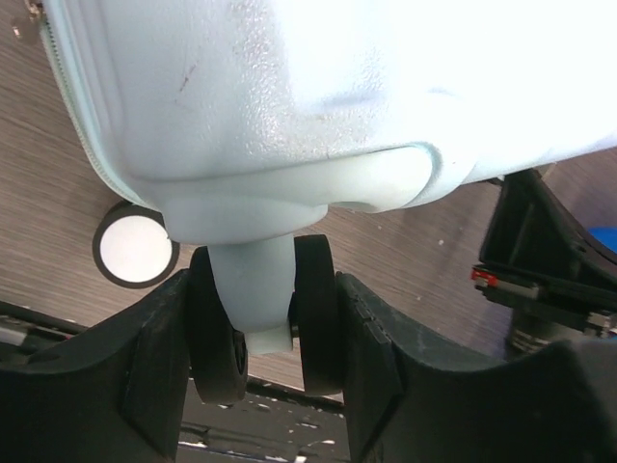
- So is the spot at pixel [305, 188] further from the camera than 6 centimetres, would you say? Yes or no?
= yes
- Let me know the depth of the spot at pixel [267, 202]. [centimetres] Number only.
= 8.3
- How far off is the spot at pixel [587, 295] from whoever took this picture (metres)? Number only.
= 0.278
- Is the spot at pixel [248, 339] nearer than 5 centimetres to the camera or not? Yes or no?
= no
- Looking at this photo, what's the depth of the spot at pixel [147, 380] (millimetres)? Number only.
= 91
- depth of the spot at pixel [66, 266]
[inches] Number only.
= 11.2
